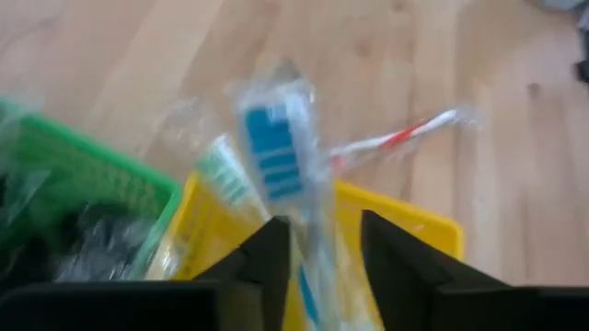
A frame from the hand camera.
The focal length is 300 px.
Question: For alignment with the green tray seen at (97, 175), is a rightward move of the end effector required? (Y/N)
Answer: N

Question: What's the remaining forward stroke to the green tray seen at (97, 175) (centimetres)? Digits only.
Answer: 4

